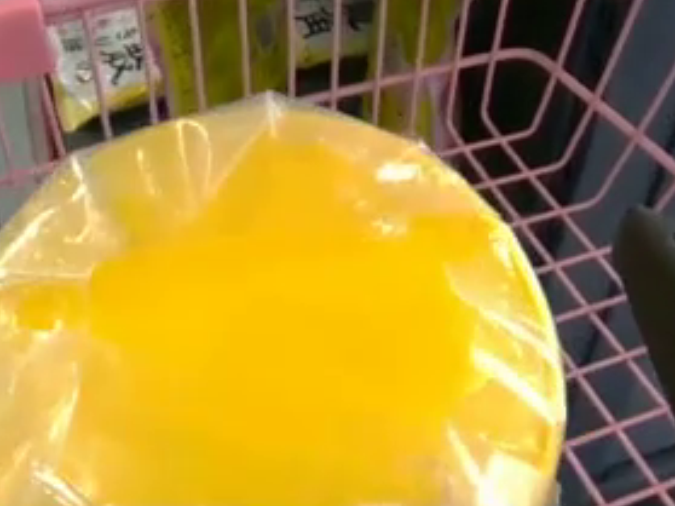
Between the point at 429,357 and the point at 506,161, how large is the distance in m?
0.368

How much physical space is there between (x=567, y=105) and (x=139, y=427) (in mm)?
359

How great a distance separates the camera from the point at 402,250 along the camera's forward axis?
0.286 ft

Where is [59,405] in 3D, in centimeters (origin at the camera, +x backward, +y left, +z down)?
(-7.4, 2.7, 1.5)

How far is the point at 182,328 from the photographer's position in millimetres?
80

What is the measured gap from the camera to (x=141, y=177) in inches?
3.60

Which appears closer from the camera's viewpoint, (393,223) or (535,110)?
(393,223)

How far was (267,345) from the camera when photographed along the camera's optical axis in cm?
7.9

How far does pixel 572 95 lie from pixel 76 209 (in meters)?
0.341

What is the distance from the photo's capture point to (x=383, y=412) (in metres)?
0.076

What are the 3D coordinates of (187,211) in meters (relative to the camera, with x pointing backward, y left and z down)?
(-0.088, 0.017, -0.005)

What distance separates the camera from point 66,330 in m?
0.079

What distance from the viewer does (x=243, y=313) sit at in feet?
0.265

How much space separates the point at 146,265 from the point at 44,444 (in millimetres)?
22

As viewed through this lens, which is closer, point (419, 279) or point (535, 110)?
point (419, 279)

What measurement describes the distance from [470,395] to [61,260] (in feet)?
0.148

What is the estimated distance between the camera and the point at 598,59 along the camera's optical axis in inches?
14.94

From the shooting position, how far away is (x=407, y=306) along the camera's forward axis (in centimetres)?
8.3

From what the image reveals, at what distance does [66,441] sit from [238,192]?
34 mm

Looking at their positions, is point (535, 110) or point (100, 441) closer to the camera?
point (100, 441)

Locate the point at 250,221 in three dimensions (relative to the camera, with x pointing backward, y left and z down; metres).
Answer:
(-0.088, 0.010, -0.003)
